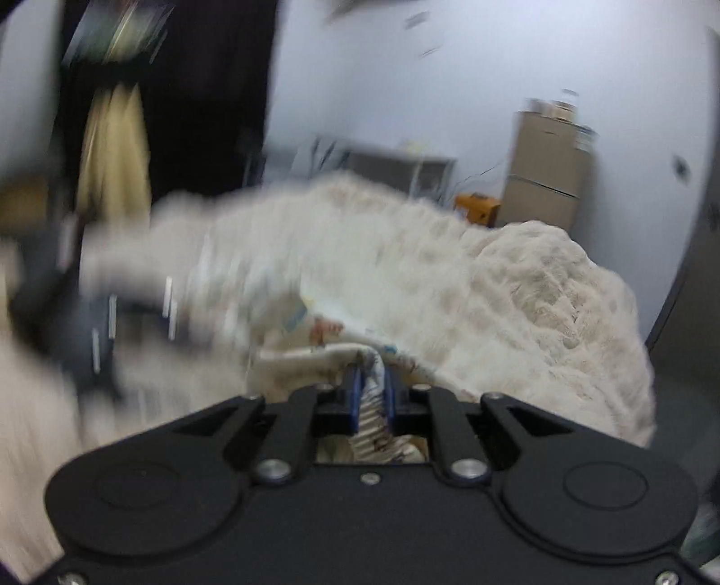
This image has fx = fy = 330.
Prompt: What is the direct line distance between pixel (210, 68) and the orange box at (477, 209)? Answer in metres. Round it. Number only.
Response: 2.0

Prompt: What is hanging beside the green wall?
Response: The wall is not green; it is a pale bluish white.

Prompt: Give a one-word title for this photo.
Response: Bedroom

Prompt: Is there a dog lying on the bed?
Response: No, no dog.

